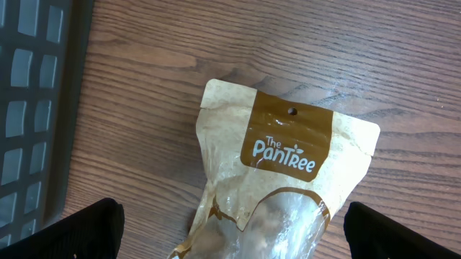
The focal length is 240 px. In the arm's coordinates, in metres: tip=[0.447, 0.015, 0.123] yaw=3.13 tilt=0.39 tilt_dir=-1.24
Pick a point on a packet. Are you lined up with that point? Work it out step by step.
Packet: pixel (287, 150)
Where the gripper would land: (244, 163)
Offset right in the image ~ 0.033 m
Offset up in the image ~ 0.010 m
Image right, in the arm's axes = (cos(yaw), sin(yaw)) = (cos(3.13), sin(3.13)) = (-1.000, 0.012)
Image up, in the arm's axes = (-sin(yaw), cos(yaw)) = (-0.012, -1.000)
Move = offset right * image right + offset up * image up = 0.033 * (-1.000, 0.012) + 0.010 * (-0.012, -1.000) = (-0.033, -0.010) m
New position = tip + move = (0.447, 0.015) + (-0.033, -0.010) = (0.414, 0.005) m
Distance to move = sqrt((-0.033)**2 + (-0.010)**2) = 0.034 m
Lined up (within 0.02 m)? 0.034 >= 0.02, so no
